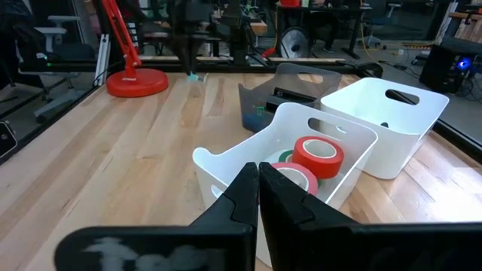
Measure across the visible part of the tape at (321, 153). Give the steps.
Physical span ≈ 5.4 cm
Opposite edges: (295, 149), (340, 164)
Span in pixels = √((340 − 295)² + (164 − 149)²) = 47 px
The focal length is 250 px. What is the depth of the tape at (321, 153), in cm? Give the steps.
Depth = focal length × physical span / span in pixels = 250 × 5.4 / 47 = 28.7 cm
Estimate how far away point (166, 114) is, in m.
0.50
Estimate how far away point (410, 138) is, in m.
0.30
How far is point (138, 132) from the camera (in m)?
0.44
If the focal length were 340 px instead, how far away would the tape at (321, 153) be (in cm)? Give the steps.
Depth = focal length × physical span / span in pixels = 340 × 5.4 / 47 = 39.1 cm
